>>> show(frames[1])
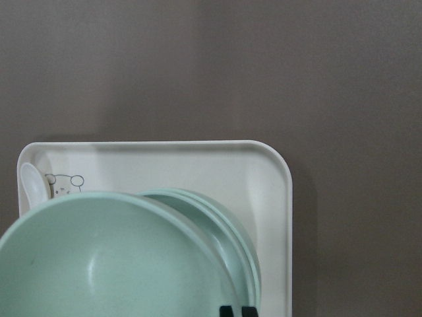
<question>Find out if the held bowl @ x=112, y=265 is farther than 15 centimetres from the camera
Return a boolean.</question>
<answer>True</answer>
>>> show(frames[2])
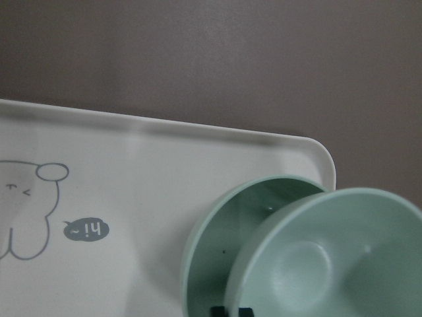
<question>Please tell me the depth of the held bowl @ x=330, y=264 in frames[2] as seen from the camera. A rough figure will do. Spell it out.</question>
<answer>Twenty centimetres.</answer>
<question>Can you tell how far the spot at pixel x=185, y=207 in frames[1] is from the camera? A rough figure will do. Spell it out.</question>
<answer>Twenty-five centimetres.</answer>
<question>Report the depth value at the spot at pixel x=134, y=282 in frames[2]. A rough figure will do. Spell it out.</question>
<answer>Twenty-two centimetres.</answer>
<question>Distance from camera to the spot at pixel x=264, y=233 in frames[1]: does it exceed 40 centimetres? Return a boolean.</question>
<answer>False</answer>
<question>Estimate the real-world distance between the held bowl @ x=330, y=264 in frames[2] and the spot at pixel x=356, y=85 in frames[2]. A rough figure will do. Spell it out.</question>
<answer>Nineteen centimetres.</answer>
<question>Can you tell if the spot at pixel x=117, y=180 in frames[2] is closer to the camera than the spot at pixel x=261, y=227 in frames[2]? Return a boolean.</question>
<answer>False</answer>
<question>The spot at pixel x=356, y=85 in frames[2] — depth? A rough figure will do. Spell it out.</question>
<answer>Thirty centimetres.</answer>
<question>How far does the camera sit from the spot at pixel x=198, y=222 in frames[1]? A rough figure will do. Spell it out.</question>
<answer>Twenty-five centimetres.</answer>
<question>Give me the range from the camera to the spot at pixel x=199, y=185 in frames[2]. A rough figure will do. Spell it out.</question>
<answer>Twenty-four centimetres.</answer>
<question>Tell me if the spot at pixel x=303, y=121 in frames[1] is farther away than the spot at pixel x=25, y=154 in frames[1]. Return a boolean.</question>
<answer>False</answer>
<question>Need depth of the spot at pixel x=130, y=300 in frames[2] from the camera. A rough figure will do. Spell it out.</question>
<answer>Twenty-two centimetres.</answer>
